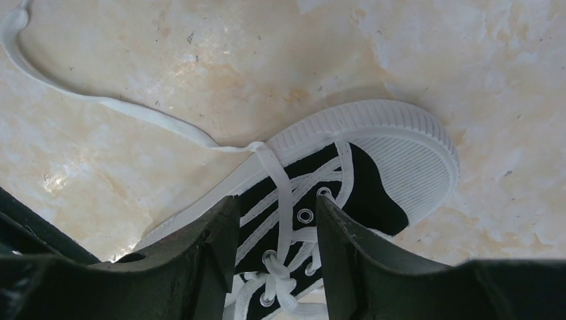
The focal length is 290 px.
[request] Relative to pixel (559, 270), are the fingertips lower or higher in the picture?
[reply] The fingertips are higher in the picture.
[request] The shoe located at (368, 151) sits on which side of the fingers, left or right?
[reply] Hmm, right.
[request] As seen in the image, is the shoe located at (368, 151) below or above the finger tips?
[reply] In the image, the shoe located at (368, 151) is above the finger tips.
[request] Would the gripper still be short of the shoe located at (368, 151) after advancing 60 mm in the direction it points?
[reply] no
